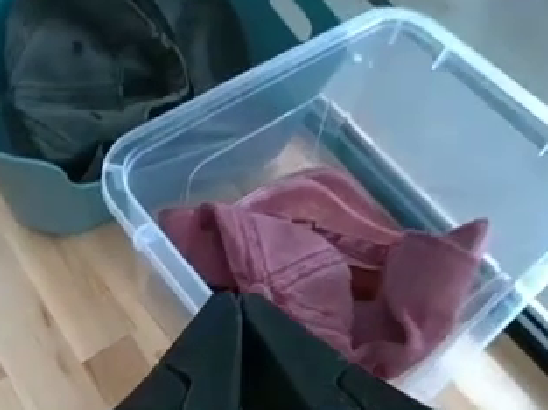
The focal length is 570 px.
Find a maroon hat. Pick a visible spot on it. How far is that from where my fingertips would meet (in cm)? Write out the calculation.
Where the fingertips would meet: at (246, 313), depth ~ 10.9 cm
Maroon hat: at (303, 244), depth ~ 32.1 cm
Ahead = object depth - fingertip depth = 32.1 - 10.9 = 21.2 cm
Right of the fingertips ~ 5.3 cm
Down from the fingertips ~ -0.3 cm
Distance = sqrt(ahead**2 + right**2 + down**2) = sqrt(21.2**2 + 5.3**2 + (-0.3)**2) = 21.9 cm
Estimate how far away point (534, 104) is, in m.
0.34
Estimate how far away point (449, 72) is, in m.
0.38
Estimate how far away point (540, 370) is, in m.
0.41
